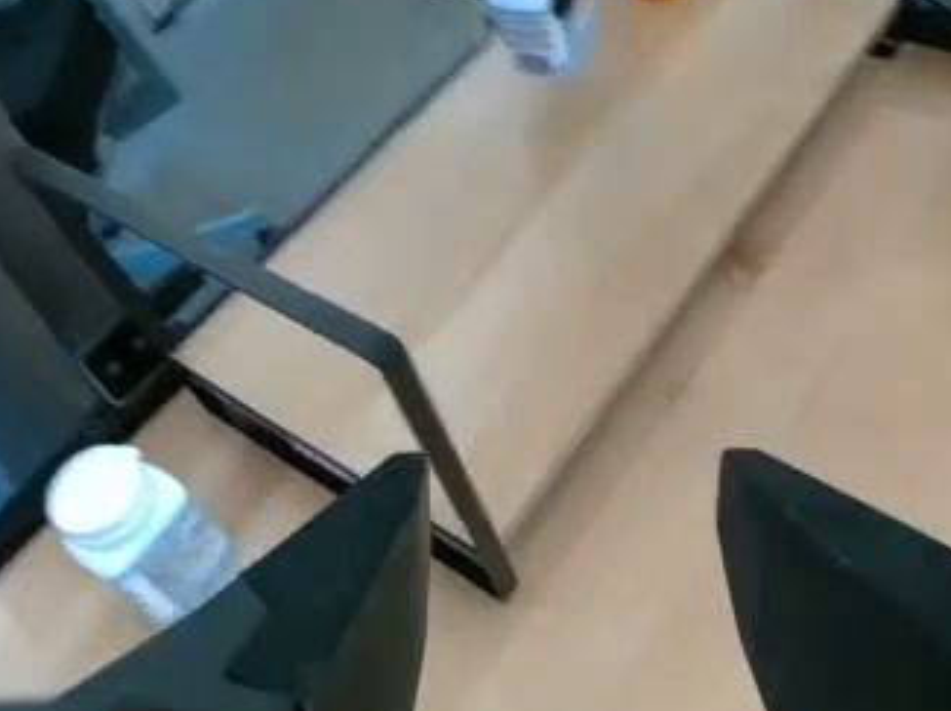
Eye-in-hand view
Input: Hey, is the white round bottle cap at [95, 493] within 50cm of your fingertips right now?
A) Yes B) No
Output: A
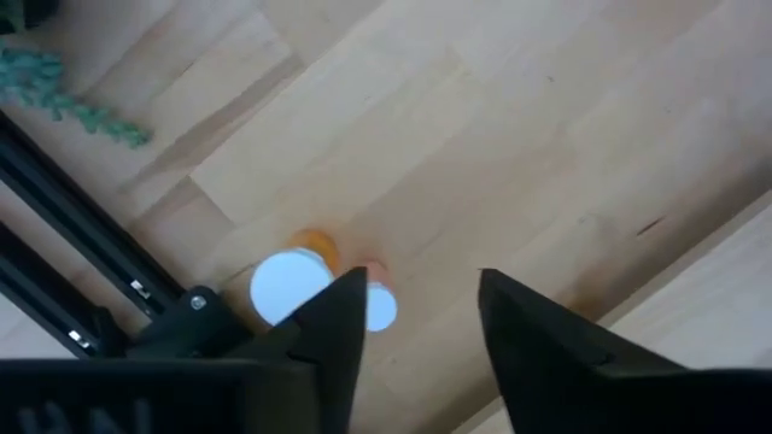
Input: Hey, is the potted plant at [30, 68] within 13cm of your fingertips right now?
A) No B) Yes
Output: A
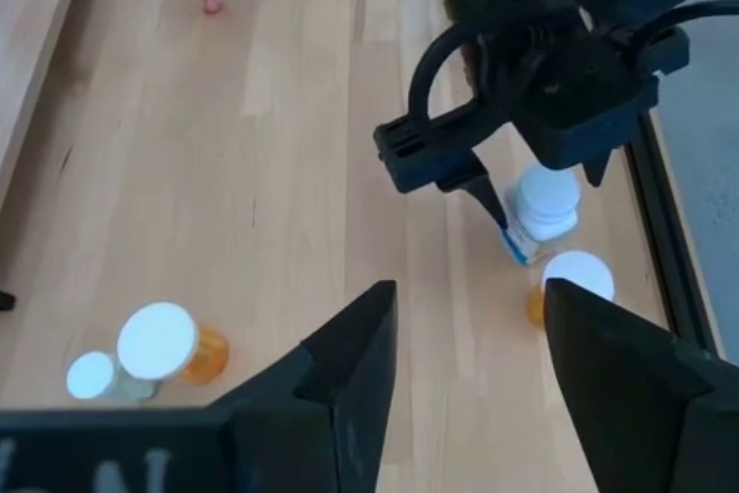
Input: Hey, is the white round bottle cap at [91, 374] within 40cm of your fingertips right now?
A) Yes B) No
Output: A
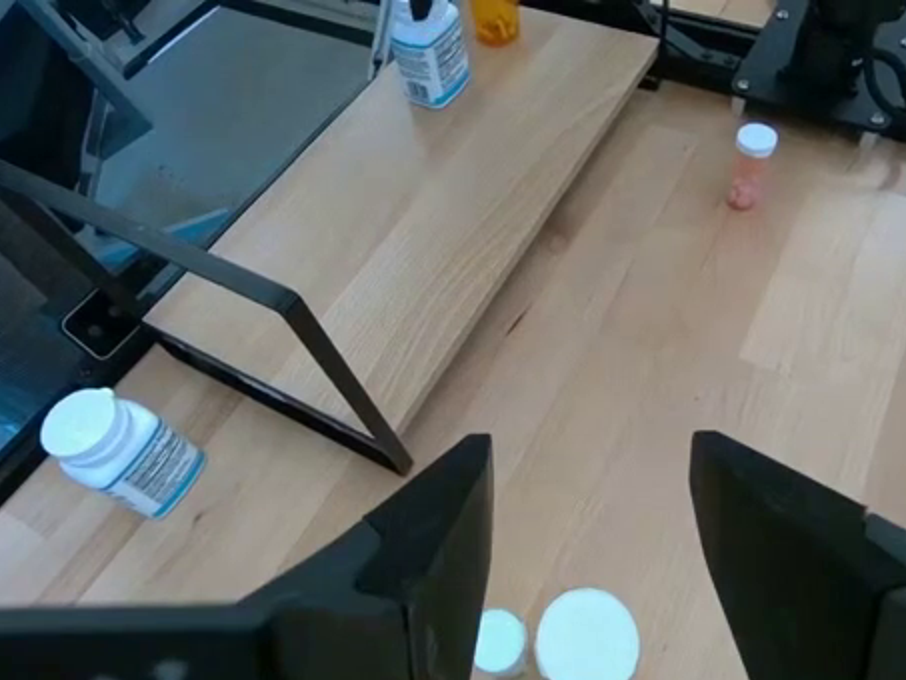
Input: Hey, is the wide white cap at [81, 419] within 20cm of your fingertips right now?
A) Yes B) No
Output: B
